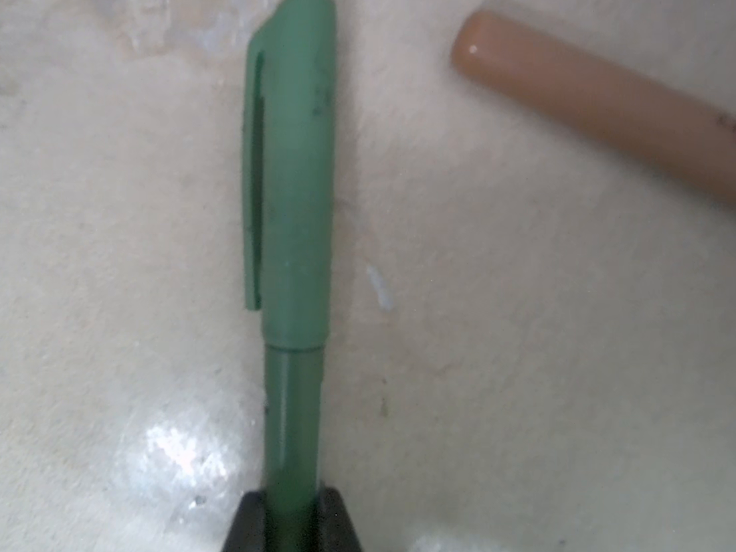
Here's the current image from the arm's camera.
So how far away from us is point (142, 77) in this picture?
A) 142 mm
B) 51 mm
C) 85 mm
C)
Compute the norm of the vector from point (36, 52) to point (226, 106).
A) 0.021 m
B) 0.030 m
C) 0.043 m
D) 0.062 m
C)
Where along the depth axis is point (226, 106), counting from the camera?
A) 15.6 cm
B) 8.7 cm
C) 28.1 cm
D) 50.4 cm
B)
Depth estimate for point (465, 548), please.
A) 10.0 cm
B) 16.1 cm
A)
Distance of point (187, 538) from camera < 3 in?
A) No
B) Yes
A)
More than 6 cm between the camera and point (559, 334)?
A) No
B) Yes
B)
